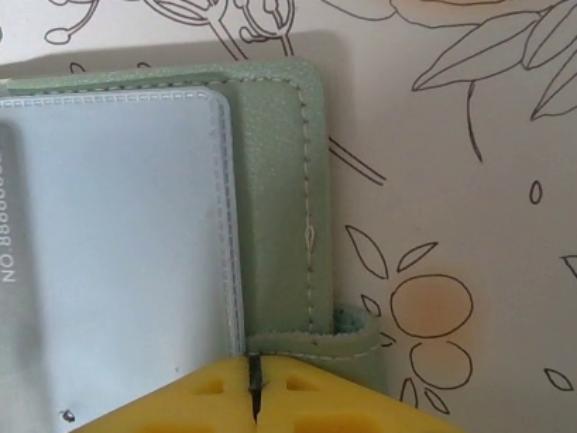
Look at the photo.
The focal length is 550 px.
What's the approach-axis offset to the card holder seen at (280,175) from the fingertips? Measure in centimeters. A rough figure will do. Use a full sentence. The along-axis distance from the fingertips to the card holder seen at (280,175) works out to 1 cm.
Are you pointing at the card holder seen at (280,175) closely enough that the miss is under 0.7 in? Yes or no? no
